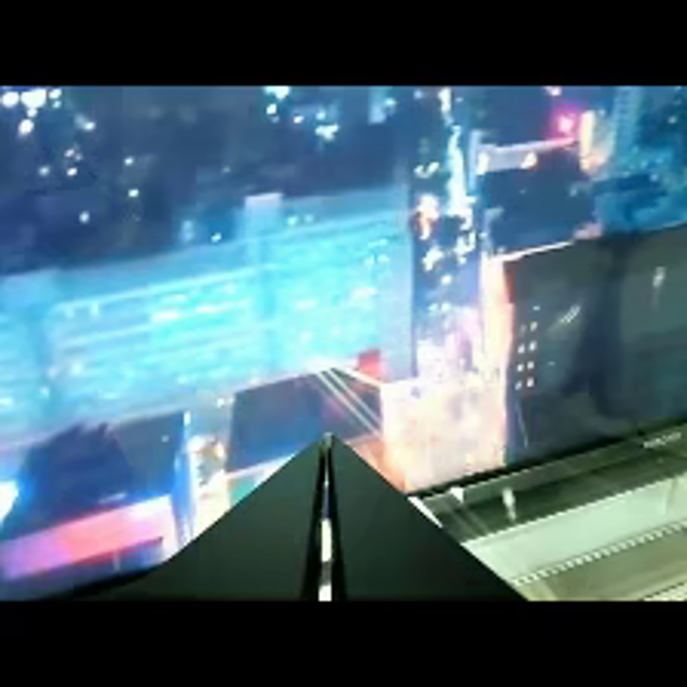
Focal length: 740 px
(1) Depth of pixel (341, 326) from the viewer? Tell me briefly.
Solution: Its depth is about 14.1 in.
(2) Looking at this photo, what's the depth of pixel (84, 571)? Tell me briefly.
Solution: Roughly 14.1 in.
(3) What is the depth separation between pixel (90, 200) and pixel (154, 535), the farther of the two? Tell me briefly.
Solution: 2.7 in, approximately.
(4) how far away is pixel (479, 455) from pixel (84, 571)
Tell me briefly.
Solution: They're about 8.7 in apart.
